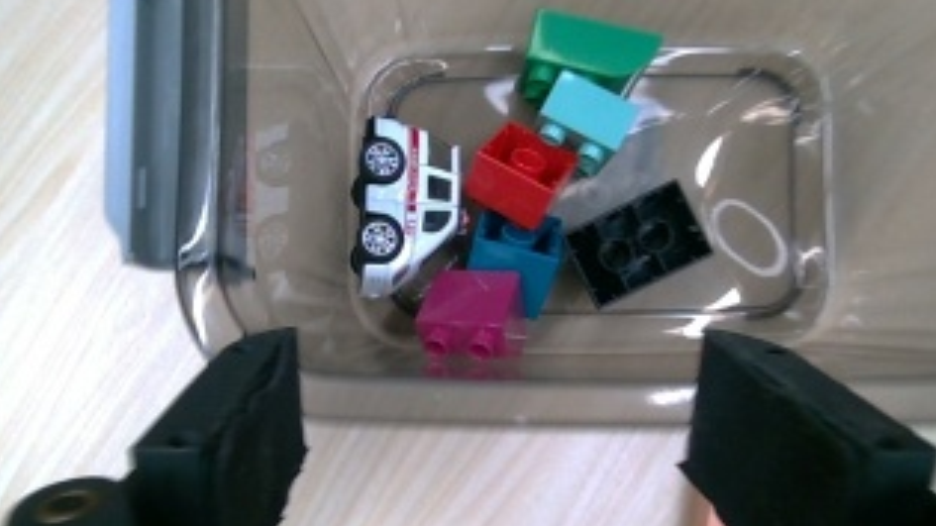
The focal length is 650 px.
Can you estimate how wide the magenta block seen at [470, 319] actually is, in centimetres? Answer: roughly 3.7 centimetres
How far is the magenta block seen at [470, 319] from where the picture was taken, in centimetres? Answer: Looks like 22.6 centimetres.
